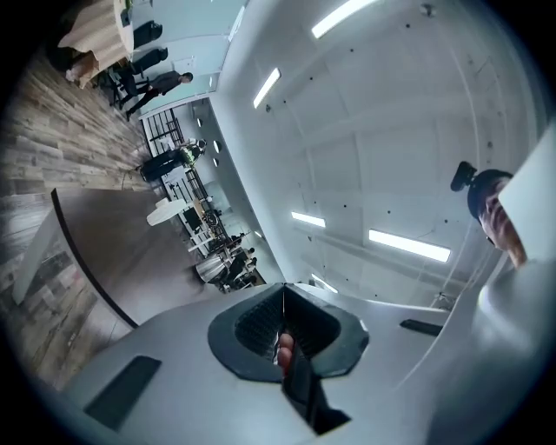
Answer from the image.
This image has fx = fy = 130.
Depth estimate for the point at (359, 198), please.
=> Approx. 266.0 cm
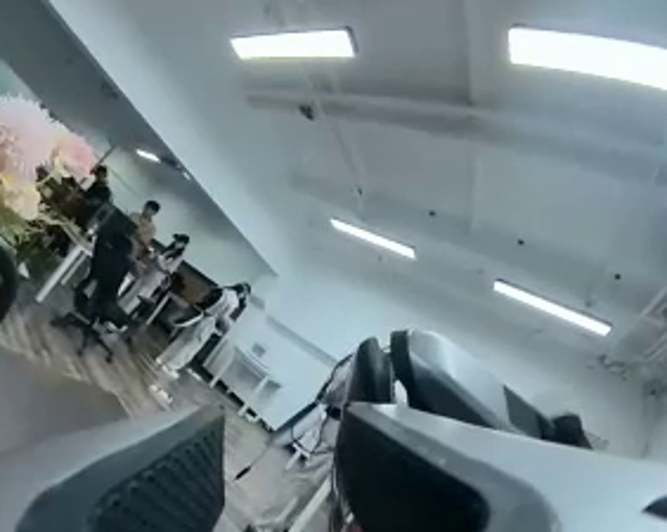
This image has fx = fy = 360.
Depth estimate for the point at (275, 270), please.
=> Approx. 583.7 cm
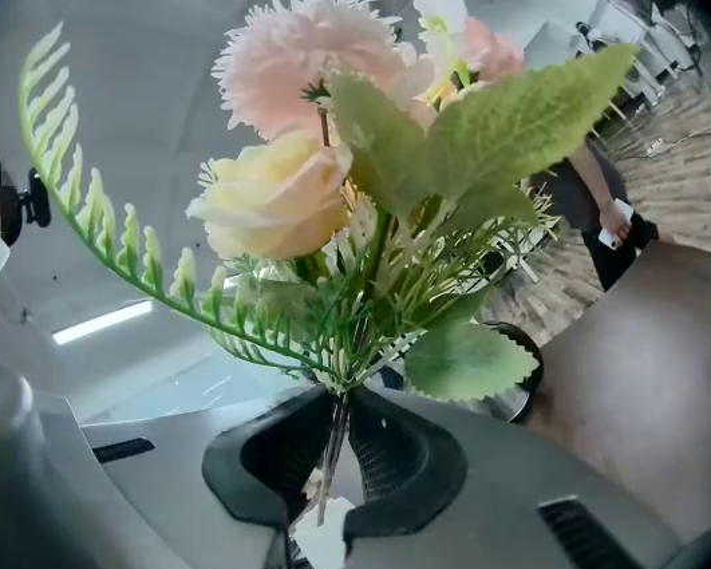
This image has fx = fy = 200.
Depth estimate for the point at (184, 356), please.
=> Approx. 253.5 cm
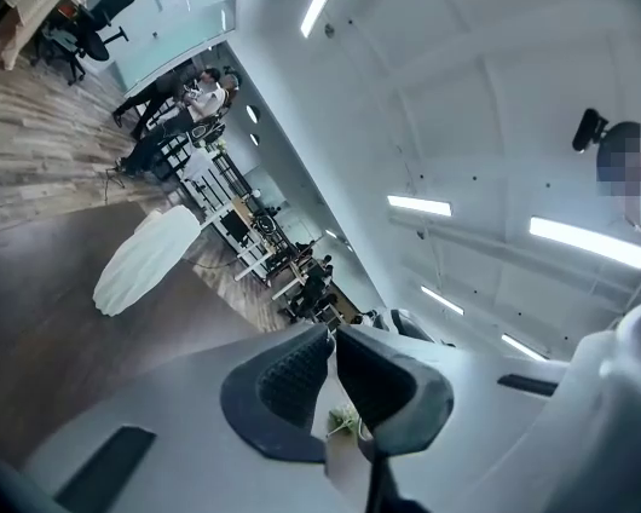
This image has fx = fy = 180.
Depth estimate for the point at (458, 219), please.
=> Approx. 274.5 cm
